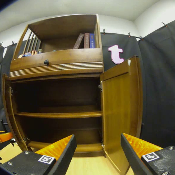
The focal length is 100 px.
the brown shoe cabinet seen at (56, 63) depth value: 0.476 m
estimated 3D distance, the spot at pixel (124, 104) to the brown shoe cabinet seen at (56, 63): 0.409 m
measured depth of the spot at pixel (57, 92): 0.923 m
the spot at pixel (124, 104) depth (from camera): 0.252 m
lens-to-spot at pixel (169, 73) distance: 0.766 m
distance the spot at pixel (74, 60) to the spot at pixel (169, 73): 1.051 m
